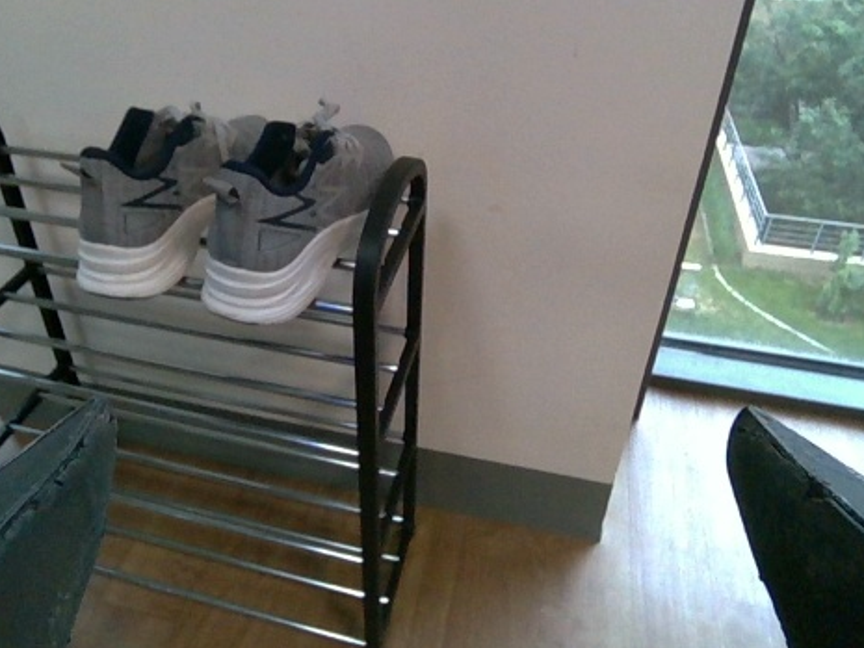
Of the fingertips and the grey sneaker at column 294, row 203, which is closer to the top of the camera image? The grey sneaker at column 294, row 203 is nearer the top of the camera image than the fingertips.
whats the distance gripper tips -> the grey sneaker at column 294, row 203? The grey sneaker at column 294, row 203 is 0.423 metres away.
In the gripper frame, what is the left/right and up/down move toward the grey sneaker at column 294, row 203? Move 0.057 metres left and 0.155 metres down.
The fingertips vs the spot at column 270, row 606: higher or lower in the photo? The fingertips are higher in the photo.
